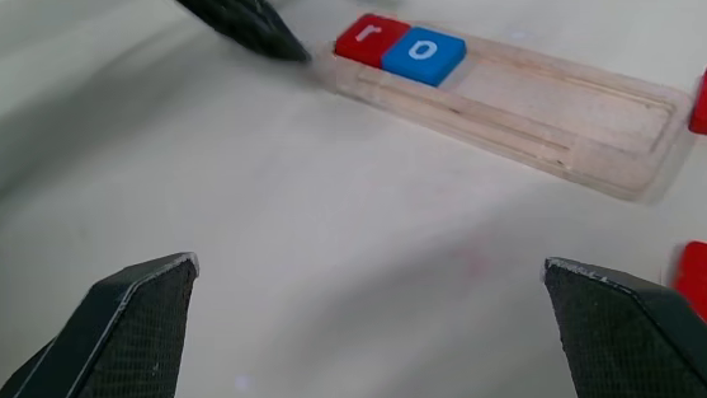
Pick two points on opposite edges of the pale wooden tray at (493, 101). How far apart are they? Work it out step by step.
True size ≈ 16.7 cm
Edge pixels: (320, 54), (669, 150)
Size in the image = √((669 − 320)² + (150 − 54)²) = 362 px
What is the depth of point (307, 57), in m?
0.265
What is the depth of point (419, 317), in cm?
17.2
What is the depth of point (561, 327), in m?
0.096
